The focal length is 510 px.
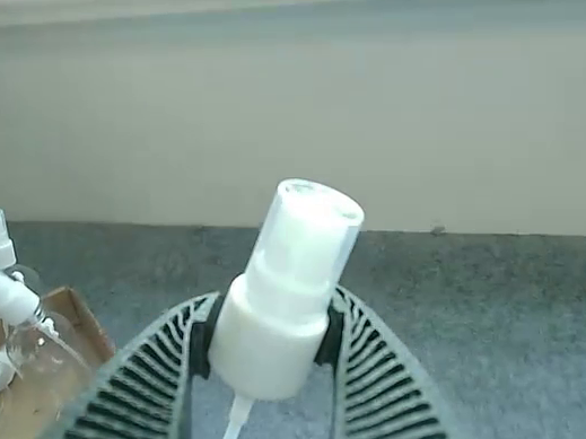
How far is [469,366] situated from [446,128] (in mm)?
208

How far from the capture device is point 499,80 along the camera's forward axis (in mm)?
428

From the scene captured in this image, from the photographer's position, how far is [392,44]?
0.43 meters

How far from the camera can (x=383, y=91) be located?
0.45 meters

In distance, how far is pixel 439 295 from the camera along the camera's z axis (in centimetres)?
44.5

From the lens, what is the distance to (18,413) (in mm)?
387

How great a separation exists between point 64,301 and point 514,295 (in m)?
0.39

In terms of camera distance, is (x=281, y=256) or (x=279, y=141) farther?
(x=279, y=141)

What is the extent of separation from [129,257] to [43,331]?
0.22m

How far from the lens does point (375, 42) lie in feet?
1.41

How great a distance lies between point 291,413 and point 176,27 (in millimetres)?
343

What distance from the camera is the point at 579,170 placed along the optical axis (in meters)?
0.46

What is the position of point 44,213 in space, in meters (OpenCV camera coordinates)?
(-0.308, -0.007, 0.631)

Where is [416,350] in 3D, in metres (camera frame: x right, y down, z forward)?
(0.095, 0.101, 0.397)

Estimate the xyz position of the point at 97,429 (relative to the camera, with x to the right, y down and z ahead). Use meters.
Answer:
(-0.030, 0.033, 0.080)

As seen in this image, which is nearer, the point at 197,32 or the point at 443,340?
the point at 443,340

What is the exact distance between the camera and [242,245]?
542mm

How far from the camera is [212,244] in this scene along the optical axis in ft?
1.80

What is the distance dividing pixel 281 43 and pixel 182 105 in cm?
12.4

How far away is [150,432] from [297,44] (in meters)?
0.41

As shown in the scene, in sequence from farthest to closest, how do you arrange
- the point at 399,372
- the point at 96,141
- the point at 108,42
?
the point at 96,141, the point at 108,42, the point at 399,372

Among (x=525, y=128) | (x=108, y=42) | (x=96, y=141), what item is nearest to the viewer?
(x=525, y=128)

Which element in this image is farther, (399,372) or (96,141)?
(96,141)
